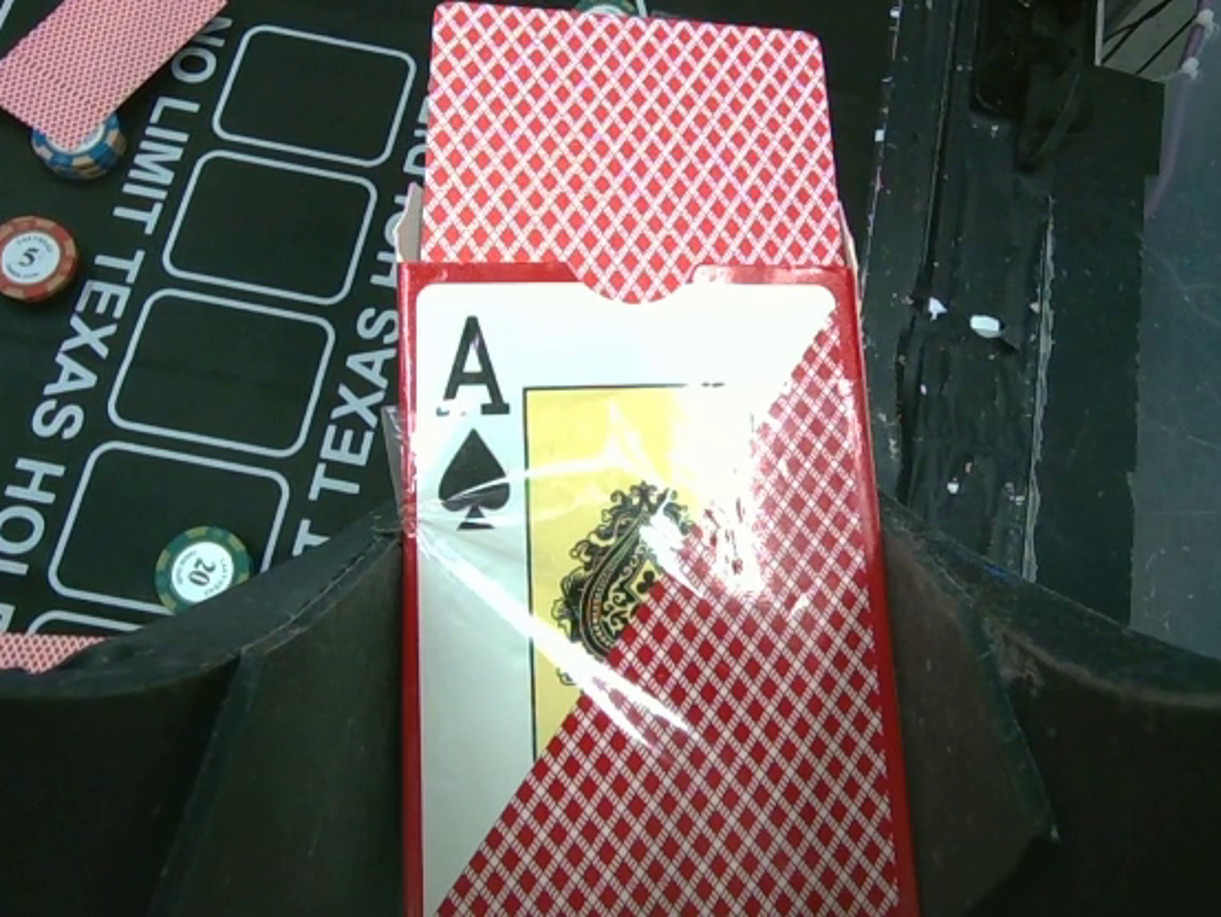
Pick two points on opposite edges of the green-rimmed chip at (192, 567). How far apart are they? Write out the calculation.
Physical size ≈ 4.0 cm
Edges: (155, 586), (241, 543)
Size in the image = √((241 − 155)² + (586 − 543)²) = 96 px
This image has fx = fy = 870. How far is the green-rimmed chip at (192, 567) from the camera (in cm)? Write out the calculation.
Distance = focal length × physical size ÷ size in the image = 870 × 4.0 ÷ 96 = 36.2 cm
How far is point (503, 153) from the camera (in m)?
0.125
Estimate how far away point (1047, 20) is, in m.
0.505
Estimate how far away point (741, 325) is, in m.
0.121
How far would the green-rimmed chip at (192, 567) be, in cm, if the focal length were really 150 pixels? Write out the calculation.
Distance = focal length × physical size ÷ size in the image = 150 × 4.0 ÷ 96 = 6.2 cm
